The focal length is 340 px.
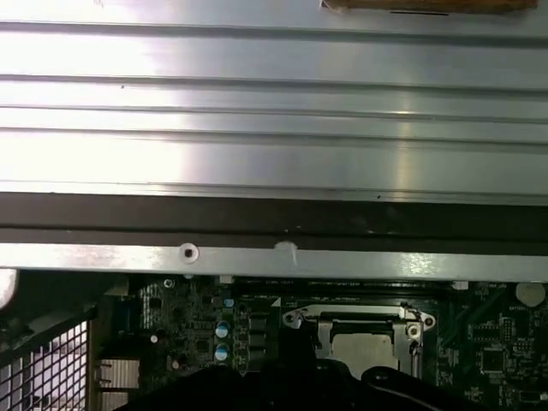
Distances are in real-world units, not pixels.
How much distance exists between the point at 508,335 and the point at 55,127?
0.354 metres

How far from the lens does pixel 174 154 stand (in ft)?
0.836

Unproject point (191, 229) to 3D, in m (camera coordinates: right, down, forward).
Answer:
(-0.019, 0.005, 0.080)

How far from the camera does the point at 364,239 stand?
80 mm

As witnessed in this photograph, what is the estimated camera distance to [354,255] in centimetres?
8.0

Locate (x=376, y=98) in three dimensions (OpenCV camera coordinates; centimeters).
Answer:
(7.8, -8.5, 25.5)

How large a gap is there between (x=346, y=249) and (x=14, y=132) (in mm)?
276

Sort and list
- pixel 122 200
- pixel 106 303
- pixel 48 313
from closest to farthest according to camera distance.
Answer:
pixel 122 200, pixel 48 313, pixel 106 303

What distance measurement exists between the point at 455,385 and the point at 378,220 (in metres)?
0.216

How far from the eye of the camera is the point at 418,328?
0.224m

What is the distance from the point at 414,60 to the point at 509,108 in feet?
0.266

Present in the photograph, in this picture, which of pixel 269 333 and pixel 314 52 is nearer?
pixel 269 333

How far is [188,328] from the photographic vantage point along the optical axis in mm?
230

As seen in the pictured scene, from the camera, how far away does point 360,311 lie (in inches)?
8.95

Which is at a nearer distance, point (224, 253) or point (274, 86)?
point (224, 253)

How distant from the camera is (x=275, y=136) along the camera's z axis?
0.841ft

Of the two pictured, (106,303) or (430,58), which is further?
(430,58)

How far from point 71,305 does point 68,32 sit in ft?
0.703

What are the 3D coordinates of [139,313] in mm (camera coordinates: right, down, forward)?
(-91, 70, 229)

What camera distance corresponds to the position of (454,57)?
0.837 ft

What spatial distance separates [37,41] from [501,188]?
0.367 metres

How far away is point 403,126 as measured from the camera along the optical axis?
25.6cm

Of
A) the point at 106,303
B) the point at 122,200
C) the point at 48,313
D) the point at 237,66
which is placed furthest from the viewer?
the point at 237,66
